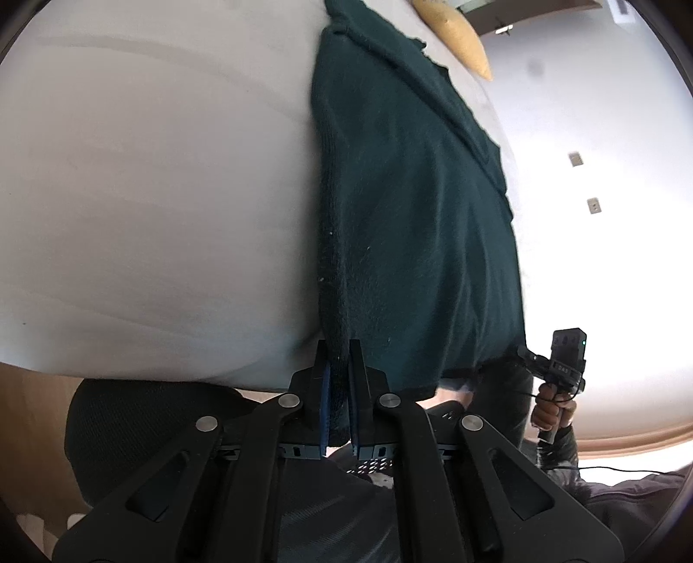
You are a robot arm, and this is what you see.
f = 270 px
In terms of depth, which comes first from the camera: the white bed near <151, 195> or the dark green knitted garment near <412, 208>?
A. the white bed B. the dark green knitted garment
A. the white bed

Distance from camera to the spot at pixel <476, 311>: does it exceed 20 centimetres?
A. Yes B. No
A. Yes

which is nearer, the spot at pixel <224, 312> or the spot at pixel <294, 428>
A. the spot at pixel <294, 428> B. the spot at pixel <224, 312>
A. the spot at pixel <294, 428>

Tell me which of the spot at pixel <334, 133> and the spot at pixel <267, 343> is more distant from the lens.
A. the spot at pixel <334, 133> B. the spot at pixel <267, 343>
A. the spot at pixel <334, 133>

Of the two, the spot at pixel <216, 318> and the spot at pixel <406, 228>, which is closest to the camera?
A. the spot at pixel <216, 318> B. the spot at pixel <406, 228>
A. the spot at pixel <216, 318>

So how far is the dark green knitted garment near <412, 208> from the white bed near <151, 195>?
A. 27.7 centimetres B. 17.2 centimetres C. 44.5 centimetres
B. 17.2 centimetres

